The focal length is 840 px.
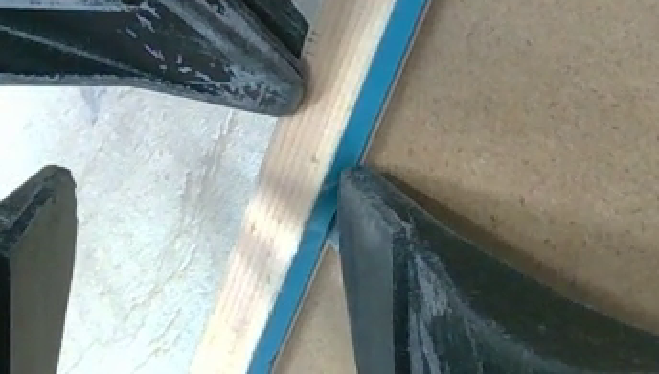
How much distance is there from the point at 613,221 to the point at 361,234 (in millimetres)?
36

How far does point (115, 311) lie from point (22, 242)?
14.5cm

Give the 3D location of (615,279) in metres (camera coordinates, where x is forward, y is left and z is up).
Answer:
(0.130, -0.041, -0.013)

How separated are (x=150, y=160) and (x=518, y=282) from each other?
138 millimetres

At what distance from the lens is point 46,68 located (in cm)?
13.8

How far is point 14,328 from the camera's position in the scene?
9.9 centimetres

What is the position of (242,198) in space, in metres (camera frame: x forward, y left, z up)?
(0.193, 0.021, -0.002)

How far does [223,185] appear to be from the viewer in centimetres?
19.8

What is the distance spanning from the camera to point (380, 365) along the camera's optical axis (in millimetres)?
117

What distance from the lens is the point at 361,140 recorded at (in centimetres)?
15.1

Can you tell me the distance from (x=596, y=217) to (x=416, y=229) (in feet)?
0.107

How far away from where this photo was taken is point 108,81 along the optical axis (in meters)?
0.142

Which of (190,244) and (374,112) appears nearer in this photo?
(374,112)

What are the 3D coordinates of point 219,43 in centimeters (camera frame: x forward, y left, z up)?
(13.0, 1.8, 2.3)

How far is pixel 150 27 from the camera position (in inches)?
5.10

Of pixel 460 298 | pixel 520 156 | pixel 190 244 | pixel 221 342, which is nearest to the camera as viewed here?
pixel 460 298

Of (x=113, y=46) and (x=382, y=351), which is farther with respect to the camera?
(x=113, y=46)

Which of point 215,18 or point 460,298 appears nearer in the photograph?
point 460,298

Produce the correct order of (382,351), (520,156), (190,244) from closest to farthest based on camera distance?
1. (382,351)
2. (520,156)
3. (190,244)

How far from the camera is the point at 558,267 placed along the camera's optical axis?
0.135 meters

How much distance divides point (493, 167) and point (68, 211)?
70 mm

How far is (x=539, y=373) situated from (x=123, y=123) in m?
0.174

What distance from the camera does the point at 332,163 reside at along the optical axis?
151 millimetres
